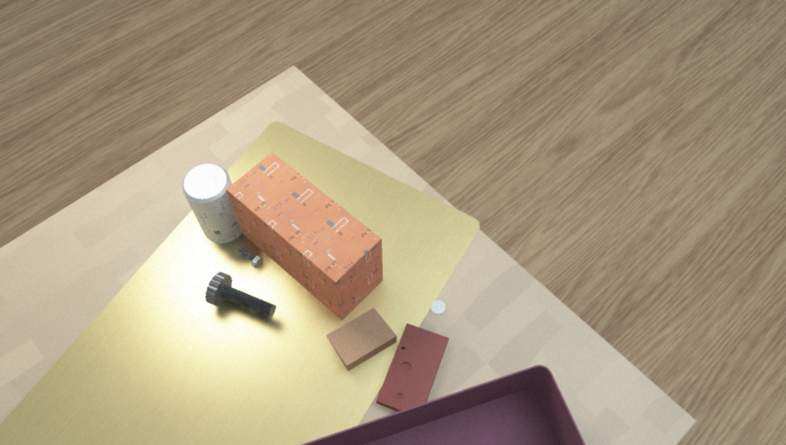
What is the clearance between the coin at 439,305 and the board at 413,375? About 31 mm.
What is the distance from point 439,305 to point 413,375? About 112 mm.
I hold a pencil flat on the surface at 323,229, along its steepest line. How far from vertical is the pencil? About 90°.
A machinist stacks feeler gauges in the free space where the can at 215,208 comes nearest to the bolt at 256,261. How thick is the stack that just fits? About 22 mm.
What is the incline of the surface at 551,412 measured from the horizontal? About 90°.
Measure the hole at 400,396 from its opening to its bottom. About 3 mm.
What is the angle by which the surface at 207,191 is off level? About 0°.
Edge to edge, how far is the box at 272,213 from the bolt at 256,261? About 10 mm.
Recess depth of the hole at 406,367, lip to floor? About 4 mm.
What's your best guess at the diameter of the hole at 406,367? About 15 mm.
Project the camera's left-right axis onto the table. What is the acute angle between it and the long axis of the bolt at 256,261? About 37°.
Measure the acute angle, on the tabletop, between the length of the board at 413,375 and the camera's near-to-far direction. About 21°.
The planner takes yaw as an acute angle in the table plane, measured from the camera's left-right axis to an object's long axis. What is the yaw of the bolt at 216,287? About 23°.
